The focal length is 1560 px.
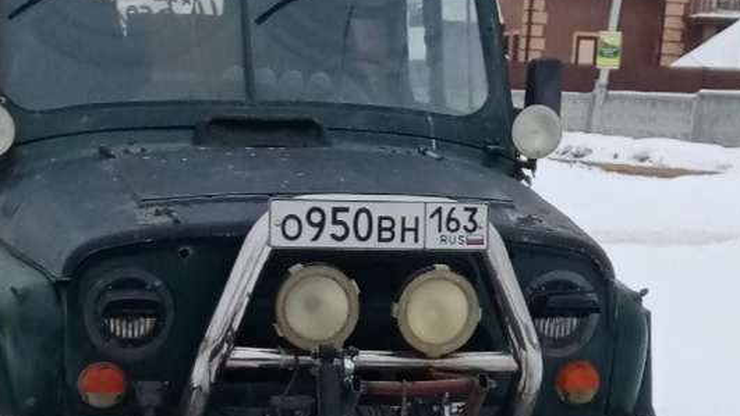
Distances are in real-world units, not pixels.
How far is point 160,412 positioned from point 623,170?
24379mm

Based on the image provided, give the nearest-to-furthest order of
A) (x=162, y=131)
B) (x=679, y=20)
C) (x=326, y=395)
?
(x=326, y=395) < (x=162, y=131) < (x=679, y=20)

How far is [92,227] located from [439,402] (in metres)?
0.99

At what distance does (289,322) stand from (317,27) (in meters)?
1.60

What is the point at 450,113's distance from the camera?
525 cm

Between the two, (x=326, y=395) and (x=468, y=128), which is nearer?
(x=326, y=395)

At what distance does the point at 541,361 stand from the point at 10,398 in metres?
1.35

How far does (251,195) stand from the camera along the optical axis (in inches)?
162

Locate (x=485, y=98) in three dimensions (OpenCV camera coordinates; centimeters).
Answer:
(40, -38, 534)

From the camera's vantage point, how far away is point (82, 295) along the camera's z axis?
3.91m

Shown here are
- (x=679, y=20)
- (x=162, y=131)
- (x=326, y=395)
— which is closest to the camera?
(x=326, y=395)

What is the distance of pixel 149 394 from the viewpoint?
12.9 ft

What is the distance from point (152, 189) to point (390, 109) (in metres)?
1.12

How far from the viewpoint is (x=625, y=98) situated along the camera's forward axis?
127ft

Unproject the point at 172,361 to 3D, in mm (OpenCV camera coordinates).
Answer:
(-504, 391, 3969)

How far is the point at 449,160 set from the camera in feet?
16.2

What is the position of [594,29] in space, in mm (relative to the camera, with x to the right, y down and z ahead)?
(6820, -5412, 47448)

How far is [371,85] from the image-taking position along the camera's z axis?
5.11 metres

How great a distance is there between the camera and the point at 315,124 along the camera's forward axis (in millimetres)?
4874

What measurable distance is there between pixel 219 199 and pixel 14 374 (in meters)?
0.69

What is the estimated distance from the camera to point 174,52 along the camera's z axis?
16.4ft

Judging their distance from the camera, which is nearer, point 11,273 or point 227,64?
point 11,273

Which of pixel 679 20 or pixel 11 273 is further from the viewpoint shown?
pixel 679 20
